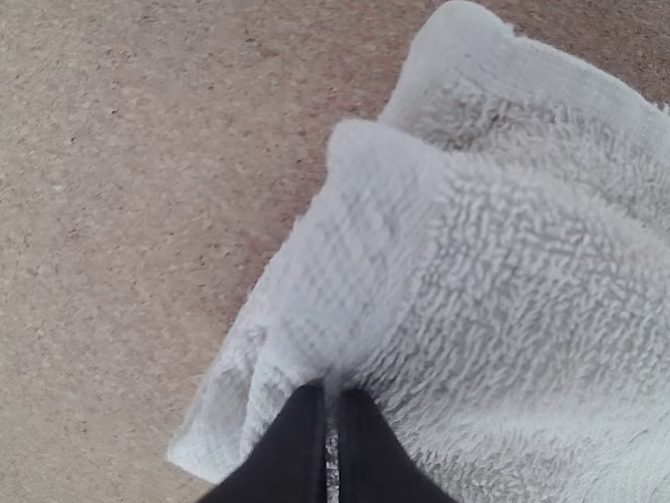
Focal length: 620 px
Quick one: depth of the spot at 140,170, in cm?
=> 12.0 centimetres
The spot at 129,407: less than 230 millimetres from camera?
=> Yes
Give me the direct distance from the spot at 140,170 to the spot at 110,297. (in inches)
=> 1.1 inches
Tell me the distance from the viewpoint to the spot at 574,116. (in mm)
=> 114 millimetres
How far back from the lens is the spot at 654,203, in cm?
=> 11.7 centimetres
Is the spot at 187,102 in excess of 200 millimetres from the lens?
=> No
